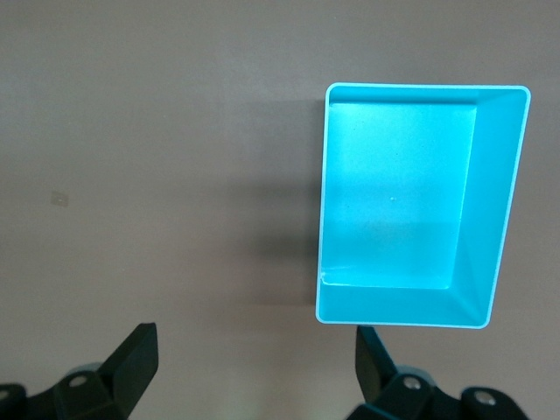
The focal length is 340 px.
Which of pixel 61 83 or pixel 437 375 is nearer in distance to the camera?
pixel 61 83

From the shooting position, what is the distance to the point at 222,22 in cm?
48.0

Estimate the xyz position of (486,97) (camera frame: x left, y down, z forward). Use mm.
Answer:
(-271, -151, 446)

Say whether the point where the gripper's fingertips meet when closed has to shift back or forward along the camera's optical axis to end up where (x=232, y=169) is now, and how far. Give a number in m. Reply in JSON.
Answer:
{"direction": "forward", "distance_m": 0.365}

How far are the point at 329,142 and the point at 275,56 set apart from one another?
14.7 centimetres

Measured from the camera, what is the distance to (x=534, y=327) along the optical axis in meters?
0.57

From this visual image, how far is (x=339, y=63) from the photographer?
48.6 centimetres

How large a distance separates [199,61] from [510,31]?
0.44 meters

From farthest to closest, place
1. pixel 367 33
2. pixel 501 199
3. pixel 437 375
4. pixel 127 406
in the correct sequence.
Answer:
pixel 437 375 → pixel 367 33 → pixel 501 199 → pixel 127 406

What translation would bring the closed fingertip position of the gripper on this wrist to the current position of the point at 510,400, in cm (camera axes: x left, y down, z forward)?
(-7.7, -0.5, -6.7)

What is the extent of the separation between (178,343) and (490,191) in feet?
1.83

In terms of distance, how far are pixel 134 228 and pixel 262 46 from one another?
0.35m

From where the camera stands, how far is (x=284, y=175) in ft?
1.73

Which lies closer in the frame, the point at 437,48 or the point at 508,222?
the point at 437,48

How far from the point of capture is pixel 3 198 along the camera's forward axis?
0.56 metres

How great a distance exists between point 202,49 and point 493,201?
1.503ft

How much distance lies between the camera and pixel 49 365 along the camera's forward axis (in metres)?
0.63

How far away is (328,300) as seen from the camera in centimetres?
52.0

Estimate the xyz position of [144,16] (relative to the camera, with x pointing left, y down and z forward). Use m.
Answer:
(0.198, -0.281, 0.482)

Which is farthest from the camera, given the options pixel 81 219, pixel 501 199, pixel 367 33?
pixel 81 219

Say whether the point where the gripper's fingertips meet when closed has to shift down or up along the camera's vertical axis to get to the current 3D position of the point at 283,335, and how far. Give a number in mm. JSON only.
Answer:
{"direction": "down", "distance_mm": 158}

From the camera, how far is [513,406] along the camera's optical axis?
0.09m

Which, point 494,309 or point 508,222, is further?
point 494,309

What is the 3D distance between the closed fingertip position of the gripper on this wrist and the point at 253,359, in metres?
0.49

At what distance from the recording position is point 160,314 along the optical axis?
59.4 cm

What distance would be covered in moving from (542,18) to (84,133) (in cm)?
68.4

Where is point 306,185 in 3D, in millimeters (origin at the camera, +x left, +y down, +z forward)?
(-38, -40, 530)
